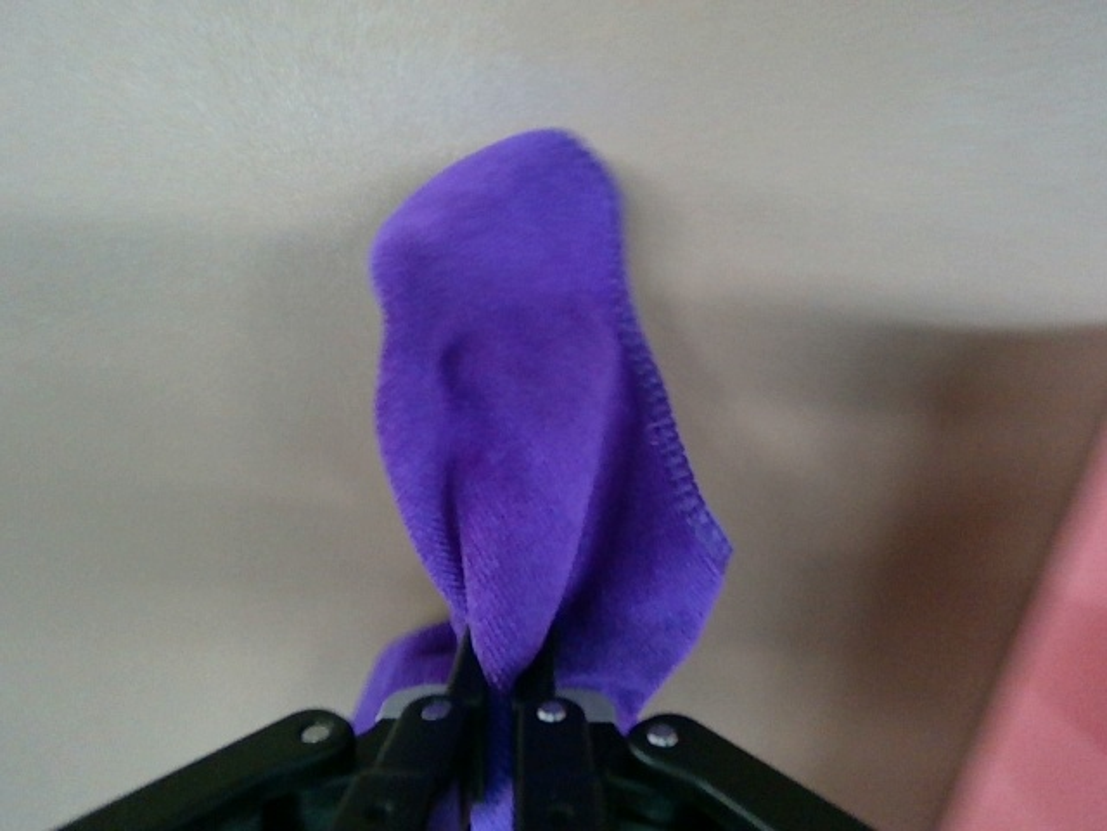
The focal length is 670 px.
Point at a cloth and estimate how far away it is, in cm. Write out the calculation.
Location: (556, 511)
Endpoints: (390, 474), (696, 486)
Apparent span = √((696 - 390)² + (486 - 474)²) = 306 px
Actual span ≈ 7.9 cm
Distance from the camera = focal length · actual span / apparent span = 670 · 7.9 / 306 = 17.3 cm
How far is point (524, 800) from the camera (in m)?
0.09
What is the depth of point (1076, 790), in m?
0.24
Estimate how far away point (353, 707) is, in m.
0.24
